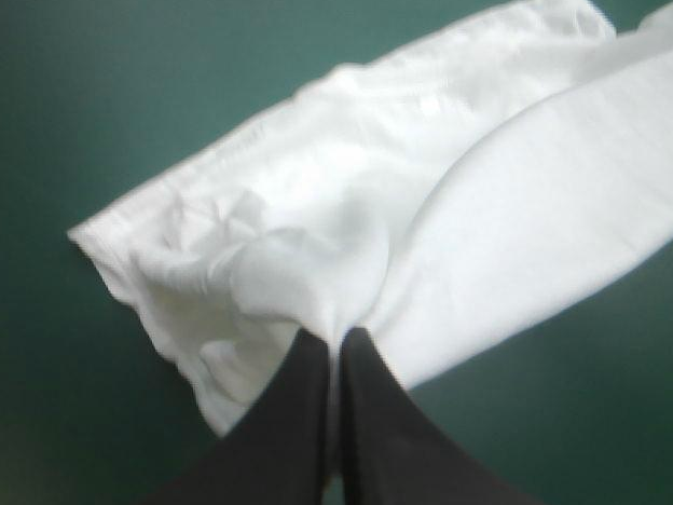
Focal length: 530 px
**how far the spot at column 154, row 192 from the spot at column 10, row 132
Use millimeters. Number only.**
103

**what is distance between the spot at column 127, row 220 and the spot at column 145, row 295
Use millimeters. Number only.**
45

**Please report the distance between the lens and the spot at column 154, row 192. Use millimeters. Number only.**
317

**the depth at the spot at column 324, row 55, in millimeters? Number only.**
391

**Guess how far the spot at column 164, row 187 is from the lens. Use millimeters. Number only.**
317

